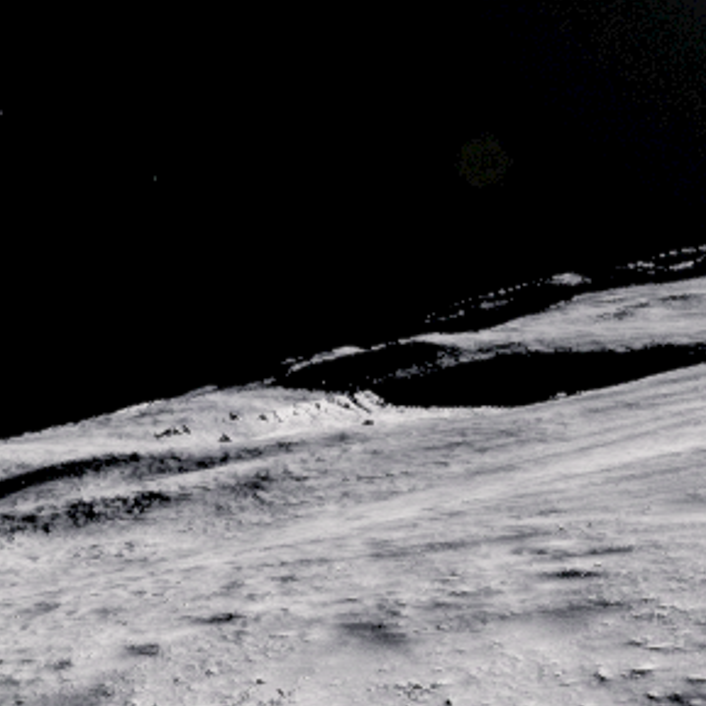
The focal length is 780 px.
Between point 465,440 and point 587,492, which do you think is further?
point 465,440

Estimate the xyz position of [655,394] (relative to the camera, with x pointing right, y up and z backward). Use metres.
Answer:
(24.69, -3.25, -63.62)

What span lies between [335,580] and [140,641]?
2.62m

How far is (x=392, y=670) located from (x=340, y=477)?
4987 centimetres

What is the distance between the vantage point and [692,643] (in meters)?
5.18

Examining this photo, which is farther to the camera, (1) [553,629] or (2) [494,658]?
(1) [553,629]

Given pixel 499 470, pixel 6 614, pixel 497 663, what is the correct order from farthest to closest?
1. pixel 499 470
2. pixel 6 614
3. pixel 497 663

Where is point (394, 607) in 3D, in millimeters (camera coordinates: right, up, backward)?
(406, -2370, -7653)

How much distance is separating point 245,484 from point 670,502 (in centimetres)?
5253

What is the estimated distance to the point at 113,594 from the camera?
43.7ft

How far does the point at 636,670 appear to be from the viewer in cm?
497

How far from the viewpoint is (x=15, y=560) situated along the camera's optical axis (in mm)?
46829

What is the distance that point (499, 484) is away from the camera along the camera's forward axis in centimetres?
2408

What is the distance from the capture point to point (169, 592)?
12.1m

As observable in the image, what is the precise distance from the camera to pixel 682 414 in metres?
46.4

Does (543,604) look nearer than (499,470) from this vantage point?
Yes

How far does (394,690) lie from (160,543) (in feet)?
134

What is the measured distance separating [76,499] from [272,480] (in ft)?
63.4

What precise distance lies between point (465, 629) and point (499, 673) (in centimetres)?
112

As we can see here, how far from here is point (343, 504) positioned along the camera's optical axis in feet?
138

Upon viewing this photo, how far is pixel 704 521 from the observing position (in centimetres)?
919

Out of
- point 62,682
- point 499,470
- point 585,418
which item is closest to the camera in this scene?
point 62,682

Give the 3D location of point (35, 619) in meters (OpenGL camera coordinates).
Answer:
(-4.63, -3.85, -12.01)
